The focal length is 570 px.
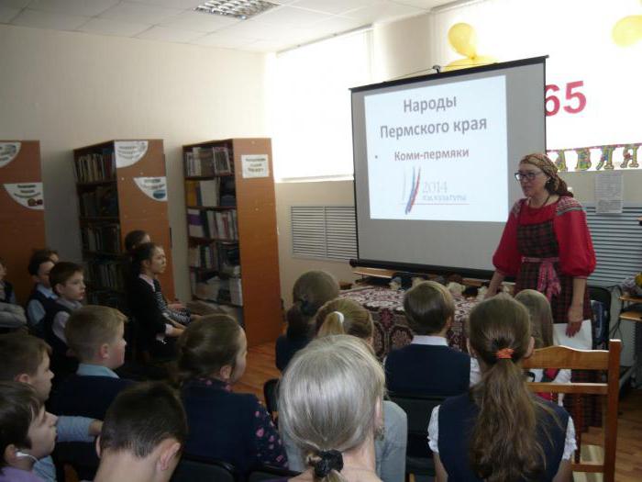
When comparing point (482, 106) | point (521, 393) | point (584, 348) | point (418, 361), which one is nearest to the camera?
point (521, 393)

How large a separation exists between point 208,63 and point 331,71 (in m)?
1.37

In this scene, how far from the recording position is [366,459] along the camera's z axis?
1033mm

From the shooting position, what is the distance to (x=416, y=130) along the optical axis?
424cm

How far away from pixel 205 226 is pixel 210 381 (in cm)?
432

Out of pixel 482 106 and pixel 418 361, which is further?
pixel 482 106

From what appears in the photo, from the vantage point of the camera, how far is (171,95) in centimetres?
602

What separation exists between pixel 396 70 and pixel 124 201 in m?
2.76

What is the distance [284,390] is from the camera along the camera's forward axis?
1048 millimetres

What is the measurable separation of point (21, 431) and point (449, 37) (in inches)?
150

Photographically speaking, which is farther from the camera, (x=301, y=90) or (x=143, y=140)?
(x=301, y=90)

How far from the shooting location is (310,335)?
245 cm

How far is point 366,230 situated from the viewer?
4785 mm

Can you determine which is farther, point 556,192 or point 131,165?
point 131,165

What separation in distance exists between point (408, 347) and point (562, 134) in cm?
282

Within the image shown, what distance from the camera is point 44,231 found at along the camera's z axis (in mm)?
5004

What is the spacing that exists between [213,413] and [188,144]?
4874 millimetres

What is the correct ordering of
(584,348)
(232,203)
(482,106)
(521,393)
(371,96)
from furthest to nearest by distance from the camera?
1. (232,203)
2. (371,96)
3. (482,106)
4. (584,348)
5. (521,393)

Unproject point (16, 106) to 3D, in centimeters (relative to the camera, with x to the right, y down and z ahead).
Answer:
(-279, -124, 522)

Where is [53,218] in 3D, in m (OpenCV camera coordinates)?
(-2.62, -0.22, 5.57)

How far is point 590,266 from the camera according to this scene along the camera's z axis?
281 cm

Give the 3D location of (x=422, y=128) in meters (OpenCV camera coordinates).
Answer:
(0.75, -0.83, 4.20)

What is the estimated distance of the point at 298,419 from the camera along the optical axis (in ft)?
3.30
